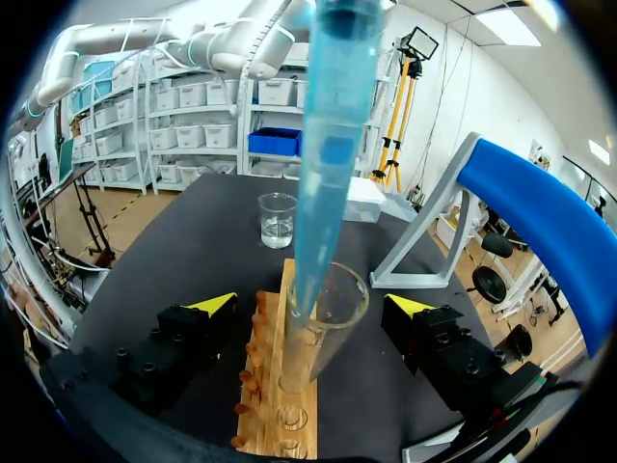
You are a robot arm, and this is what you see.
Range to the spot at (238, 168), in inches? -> around 69.3 in
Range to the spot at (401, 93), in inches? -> around 47.6 in
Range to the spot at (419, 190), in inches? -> around 90.8 in
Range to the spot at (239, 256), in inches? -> around 13.2 in
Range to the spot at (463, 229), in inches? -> around 9.9 in
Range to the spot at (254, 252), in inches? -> around 13.8 in
